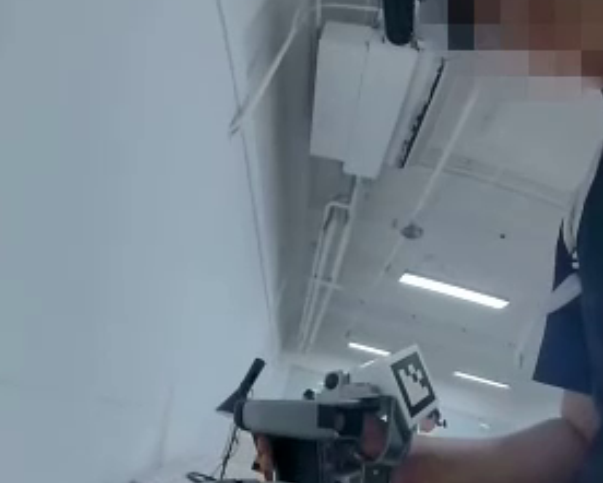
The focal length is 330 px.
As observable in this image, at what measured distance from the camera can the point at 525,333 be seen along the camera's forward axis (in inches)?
212.84

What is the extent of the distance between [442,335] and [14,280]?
22.591 feet

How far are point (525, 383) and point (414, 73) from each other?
7445 mm

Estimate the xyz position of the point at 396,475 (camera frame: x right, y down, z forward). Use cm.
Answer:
(10.2, 21.9, 27.1)

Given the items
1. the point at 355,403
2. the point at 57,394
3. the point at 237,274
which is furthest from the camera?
the point at 237,274

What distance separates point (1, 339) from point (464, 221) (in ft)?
13.545

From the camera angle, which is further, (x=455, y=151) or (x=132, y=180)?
(x=455, y=151)

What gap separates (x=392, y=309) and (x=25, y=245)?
6.193 m

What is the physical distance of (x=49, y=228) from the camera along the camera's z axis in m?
0.488

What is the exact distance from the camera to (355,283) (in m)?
5.673

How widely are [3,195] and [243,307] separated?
6.125 ft

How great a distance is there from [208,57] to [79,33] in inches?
22.23

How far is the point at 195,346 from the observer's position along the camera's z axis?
1.376 m

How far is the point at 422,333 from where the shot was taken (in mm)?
6285

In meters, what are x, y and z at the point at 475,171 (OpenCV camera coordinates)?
(1.493, -0.633, 2.844)

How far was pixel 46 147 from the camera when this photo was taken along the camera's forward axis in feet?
1.509

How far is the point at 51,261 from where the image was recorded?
502mm

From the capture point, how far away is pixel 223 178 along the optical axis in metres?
1.346

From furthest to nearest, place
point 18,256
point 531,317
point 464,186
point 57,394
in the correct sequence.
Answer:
point 531,317 → point 464,186 → point 57,394 → point 18,256

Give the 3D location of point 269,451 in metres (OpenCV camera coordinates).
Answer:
(-0.023, 0.189, 0.261)

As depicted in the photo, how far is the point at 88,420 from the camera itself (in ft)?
2.087

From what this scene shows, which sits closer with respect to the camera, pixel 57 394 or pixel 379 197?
pixel 57 394

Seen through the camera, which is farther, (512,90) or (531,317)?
(531,317)
